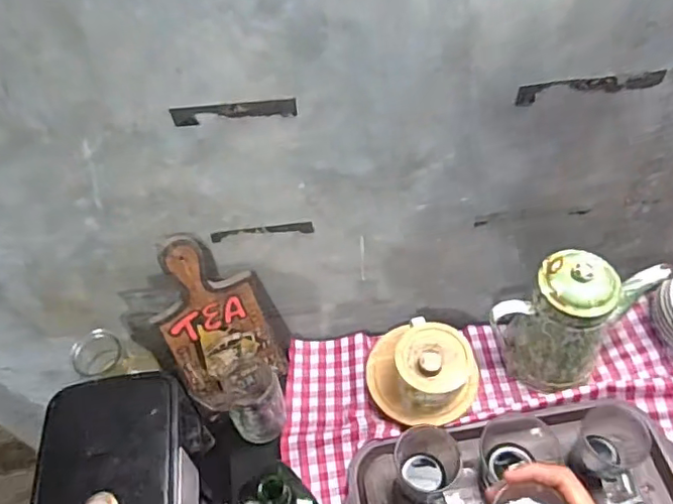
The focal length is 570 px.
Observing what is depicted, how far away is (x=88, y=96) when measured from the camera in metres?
0.534

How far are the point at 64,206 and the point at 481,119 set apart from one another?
0.468 meters

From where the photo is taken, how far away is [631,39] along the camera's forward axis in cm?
54.2

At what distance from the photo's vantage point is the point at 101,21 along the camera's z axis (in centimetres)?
47.9

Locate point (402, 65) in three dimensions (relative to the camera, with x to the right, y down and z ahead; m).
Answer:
(0.061, -0.175, 0.537)

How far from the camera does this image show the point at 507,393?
0.831m

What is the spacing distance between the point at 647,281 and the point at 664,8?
0.345 metres

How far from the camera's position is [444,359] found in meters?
0.750

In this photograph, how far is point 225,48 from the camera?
50.9cm

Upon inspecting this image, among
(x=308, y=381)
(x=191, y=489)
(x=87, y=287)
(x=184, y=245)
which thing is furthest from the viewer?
(x=308, y=381)

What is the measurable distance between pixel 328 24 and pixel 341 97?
77mm

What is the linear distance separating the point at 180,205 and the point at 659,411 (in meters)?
0.685

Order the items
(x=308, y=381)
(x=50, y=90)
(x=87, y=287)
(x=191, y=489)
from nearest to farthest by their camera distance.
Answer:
1. (x=50, y=90)
2. (x=191, y=489)
3. (x=87, y=287)
4. (x=308, y=381)

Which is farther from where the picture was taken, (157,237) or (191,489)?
(157,237)

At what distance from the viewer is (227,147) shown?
1.955 ft

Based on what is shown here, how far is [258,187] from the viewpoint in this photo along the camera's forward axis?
0.645m

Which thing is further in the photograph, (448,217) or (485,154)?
(448,217)

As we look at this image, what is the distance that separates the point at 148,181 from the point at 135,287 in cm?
20.8

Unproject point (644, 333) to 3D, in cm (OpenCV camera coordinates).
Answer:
(45.8, 12.1, 85.3)

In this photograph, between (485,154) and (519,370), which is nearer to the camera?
(485,154)

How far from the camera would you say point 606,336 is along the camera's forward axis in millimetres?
873

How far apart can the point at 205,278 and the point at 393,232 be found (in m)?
0.247

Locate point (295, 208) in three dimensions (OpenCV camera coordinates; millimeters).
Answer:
(-49, -52, 675)
